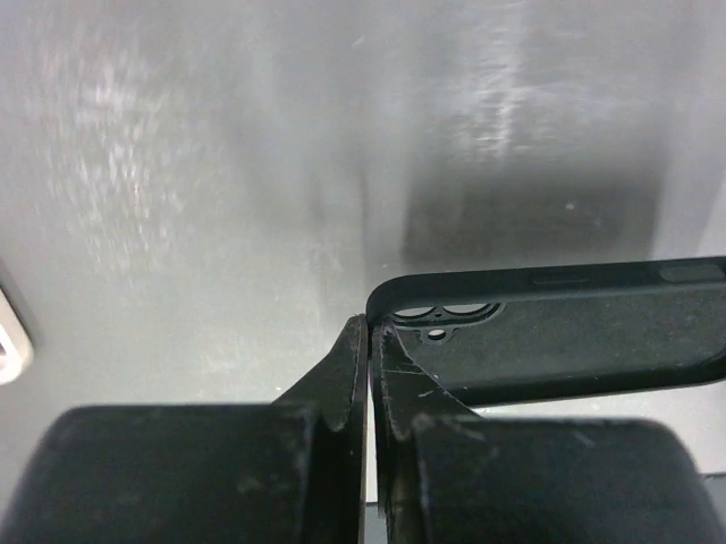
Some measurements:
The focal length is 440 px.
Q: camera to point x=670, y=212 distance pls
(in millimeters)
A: The camera is 193 millimeters from point x=670, y=212.
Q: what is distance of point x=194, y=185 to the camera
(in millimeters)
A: Roughly 171 millimeters from the viewpoint.
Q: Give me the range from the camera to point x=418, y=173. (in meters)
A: Somewhere near 0.176 meters.
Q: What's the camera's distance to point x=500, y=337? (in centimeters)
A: 15.5 centimeters, roughly.
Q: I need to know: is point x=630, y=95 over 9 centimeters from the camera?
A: yes
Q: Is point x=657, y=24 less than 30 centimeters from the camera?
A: yes
